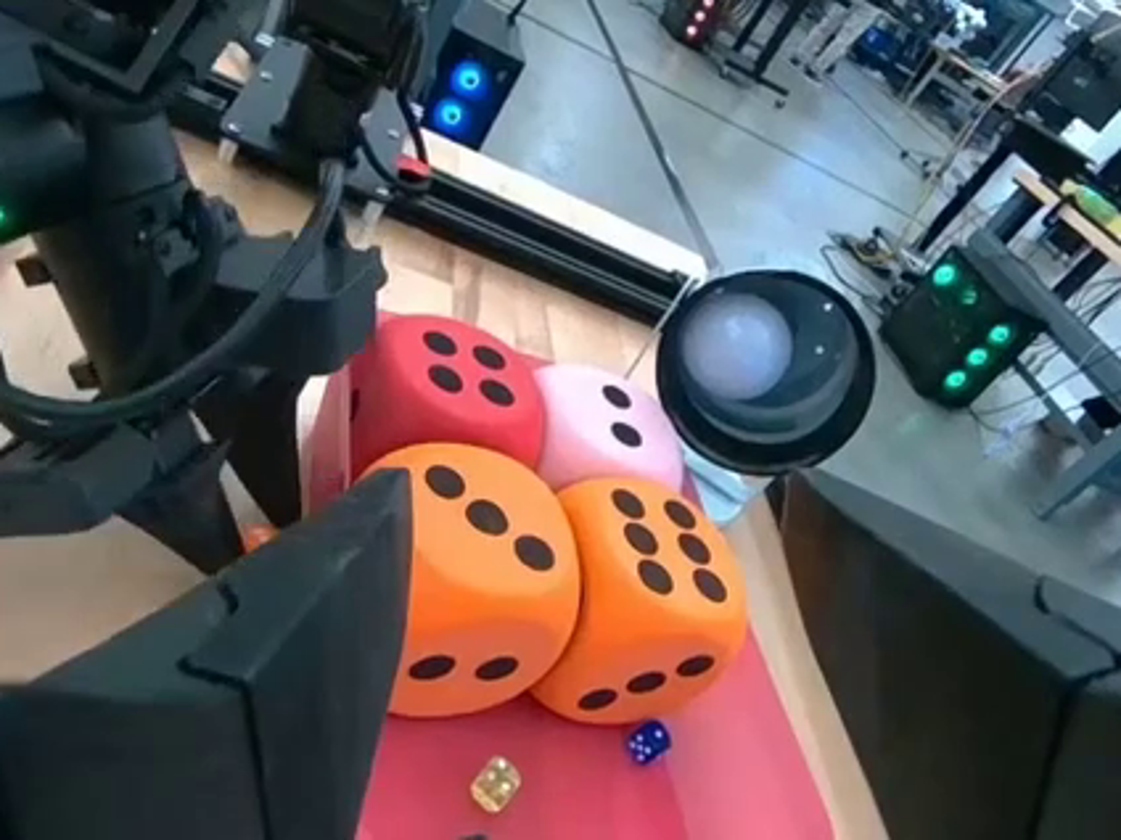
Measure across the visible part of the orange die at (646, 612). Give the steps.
Physical span: about 10.1 cm
Edge pixels: (633, 720), (662, 486)
Apparent span = sqrt((662 - 633)^2 + (720 - 486)^2) = 236 px
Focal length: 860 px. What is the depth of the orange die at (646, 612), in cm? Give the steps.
Distance = focal length * physical span / apparent span = 860 * 10.1 / 236 = 36.8 cm
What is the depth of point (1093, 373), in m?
2.932
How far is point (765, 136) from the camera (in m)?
4.974
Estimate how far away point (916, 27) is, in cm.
524.0
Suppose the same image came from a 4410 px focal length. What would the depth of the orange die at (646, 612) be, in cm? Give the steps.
Distance = focal length * physical span / apparent span = 4410 * 10.1 / 236 = 188.7 cm
